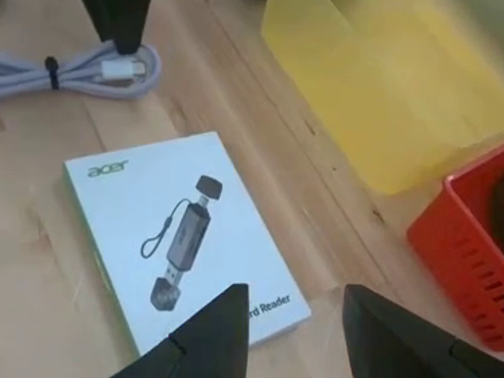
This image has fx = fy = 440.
Horizontal move in the image needed to bring the white box @ [214, 253] to the yellow bin @ [433, 65]: right.
Horizontally in the image, the red basket @ [489, 293] is, relative to the white box @ [214, 253], to the right.
the depth move for the yellow bin @ [433, 65] to reach the white box @ [214, 253], relative to the camera, is closer
